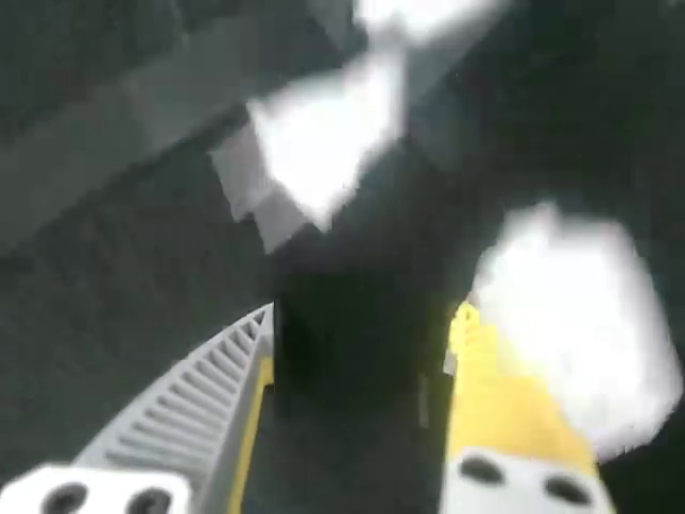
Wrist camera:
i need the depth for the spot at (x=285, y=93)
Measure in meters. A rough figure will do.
It's 0.13 m away.
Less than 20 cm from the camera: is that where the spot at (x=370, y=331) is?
yes
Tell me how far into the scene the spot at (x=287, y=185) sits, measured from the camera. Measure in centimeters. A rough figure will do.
I'd estimate 13 cm.
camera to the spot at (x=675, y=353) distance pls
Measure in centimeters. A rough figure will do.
It's roughly 13 cm from the lens.
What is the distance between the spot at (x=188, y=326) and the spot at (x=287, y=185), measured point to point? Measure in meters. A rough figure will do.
I get 0.04 m.
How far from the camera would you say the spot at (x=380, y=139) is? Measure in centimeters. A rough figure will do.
The spot at (x=380, y=139) sits about 13 cm away.
